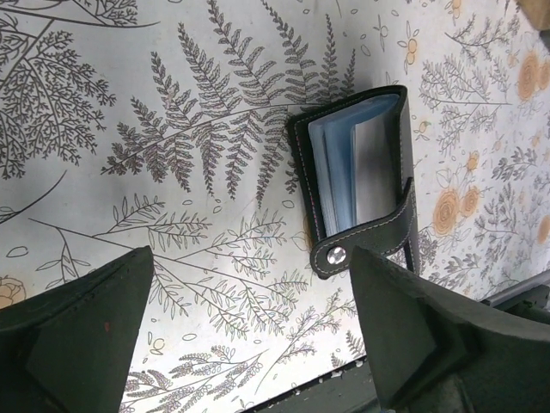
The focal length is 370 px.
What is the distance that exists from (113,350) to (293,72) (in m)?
0.157

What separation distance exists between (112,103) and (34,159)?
3.6 cm

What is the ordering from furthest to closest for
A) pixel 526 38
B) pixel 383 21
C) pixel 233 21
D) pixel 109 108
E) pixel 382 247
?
pixel 526 38 → pixel 383 21 → pixel 382 247 → pixel 233 21 → pixel 109 108

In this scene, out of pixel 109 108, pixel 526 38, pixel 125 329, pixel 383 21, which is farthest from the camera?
pixel 526 38

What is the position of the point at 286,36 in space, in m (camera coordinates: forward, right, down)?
(0.191, 0.006, -0.087)

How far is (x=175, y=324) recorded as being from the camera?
0.183 m

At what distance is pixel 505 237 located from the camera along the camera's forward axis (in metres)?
0.418

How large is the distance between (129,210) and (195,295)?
0.057 m

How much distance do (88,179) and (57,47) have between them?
49 mm

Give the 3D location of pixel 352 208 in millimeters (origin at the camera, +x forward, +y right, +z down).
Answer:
(210, 44, 1)

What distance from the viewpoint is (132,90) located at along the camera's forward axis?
15.0cm

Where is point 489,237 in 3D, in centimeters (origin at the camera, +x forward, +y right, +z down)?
(39.3, 22.4, 3.2)

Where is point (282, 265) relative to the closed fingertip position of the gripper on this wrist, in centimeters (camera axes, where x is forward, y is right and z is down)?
(7.1, 1.3, 1.5)

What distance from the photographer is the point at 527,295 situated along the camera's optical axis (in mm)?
482

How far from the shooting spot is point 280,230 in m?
0.214

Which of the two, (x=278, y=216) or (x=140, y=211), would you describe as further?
(x=278, y=216)

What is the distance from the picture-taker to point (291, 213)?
0.710ft

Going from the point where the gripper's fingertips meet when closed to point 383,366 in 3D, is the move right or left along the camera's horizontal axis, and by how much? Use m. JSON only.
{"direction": "right", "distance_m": 0.042}

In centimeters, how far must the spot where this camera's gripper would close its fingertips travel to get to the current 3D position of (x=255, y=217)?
5.4

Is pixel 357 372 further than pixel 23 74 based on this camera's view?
Yes

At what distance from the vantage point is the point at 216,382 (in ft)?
0.677

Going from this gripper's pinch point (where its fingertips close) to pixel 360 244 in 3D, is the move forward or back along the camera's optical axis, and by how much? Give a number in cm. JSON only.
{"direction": "forward", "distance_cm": 3.9}

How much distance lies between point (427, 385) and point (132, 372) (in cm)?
14.2

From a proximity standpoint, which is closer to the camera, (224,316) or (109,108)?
(109,108)

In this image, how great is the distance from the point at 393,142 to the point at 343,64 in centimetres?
5.7

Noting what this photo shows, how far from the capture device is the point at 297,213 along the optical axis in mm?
220

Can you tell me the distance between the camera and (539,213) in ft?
1.535
